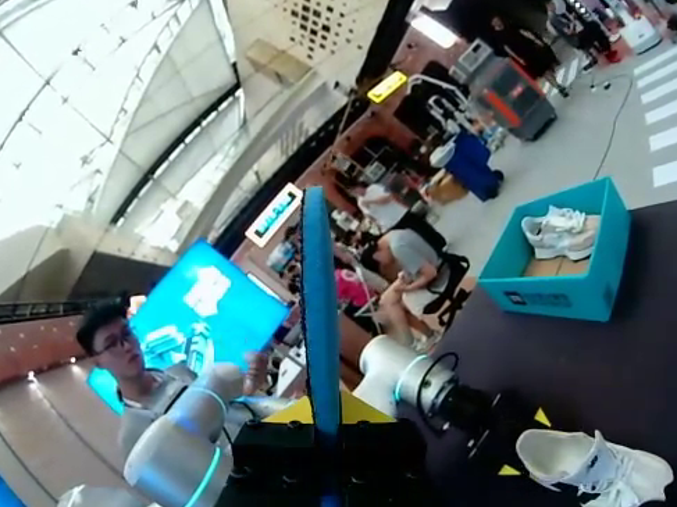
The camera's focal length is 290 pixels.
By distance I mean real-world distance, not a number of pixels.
- What's the distance between pixel <332, 39> and pixel <499, 195>?
- Roughly 4.42 meters
- What's the distance between pixel <192, 109> and pixel <424, 190>?
- Roughly 4.65 meters
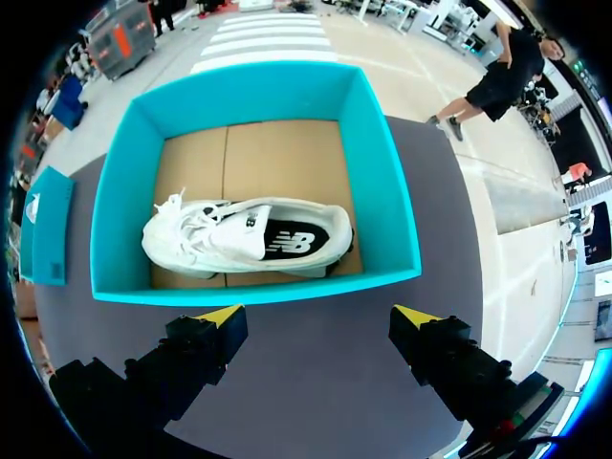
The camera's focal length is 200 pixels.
- What's the distance between pixel <456, 241> and the white shoe at <249, 237>?
- Roughly 0.40 meters
- What's the distance between pixel <272, 332> and pixel <274, 297>?
- Roughly 0.16 meters
